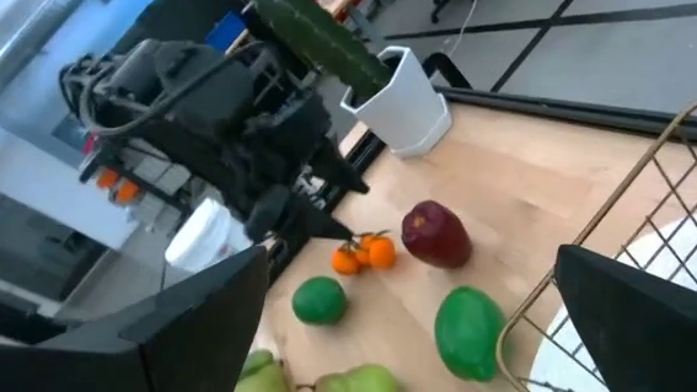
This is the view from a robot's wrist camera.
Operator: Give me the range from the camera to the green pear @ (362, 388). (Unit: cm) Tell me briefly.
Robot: Maybe 39 cm.
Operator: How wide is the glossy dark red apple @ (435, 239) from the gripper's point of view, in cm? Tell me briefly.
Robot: About 8 cm across.
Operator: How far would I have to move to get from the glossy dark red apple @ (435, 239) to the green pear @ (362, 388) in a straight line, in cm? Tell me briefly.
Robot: About 17 cm.
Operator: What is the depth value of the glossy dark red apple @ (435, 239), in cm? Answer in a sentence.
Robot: It's roughly 43 cm from the lens.
